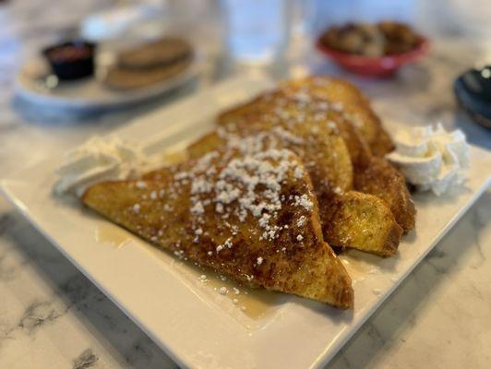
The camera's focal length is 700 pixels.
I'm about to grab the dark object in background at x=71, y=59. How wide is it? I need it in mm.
Best guess: 53 mm.

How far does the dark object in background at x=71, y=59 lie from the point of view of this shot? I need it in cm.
Looks like 74.9 cm.

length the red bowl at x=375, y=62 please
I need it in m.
Estimated 0.117 m.

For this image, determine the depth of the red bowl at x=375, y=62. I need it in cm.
I'd say 73.6 cm.

